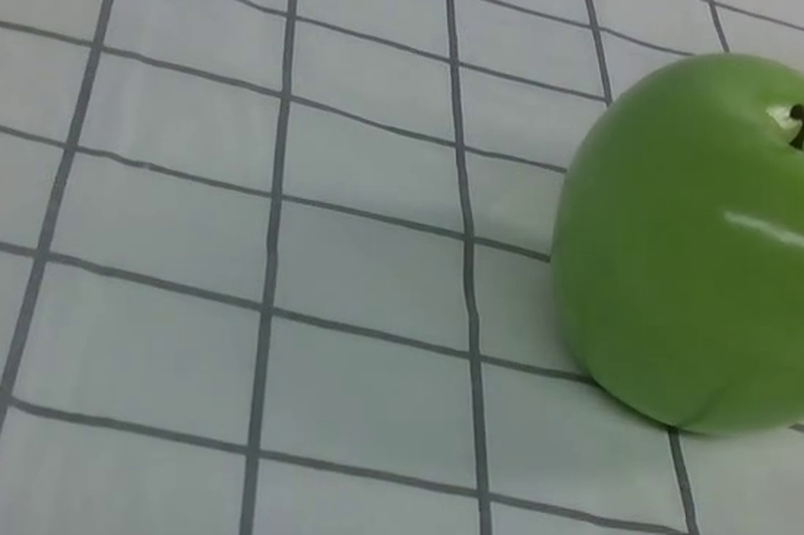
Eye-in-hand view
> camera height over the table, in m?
0.192 m
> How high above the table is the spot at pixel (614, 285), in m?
0.033 m
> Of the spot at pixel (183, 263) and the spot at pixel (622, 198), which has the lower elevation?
The spot at pixel (183, 263)
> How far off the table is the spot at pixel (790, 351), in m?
0.039 m
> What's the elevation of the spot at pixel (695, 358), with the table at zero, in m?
0.029 m
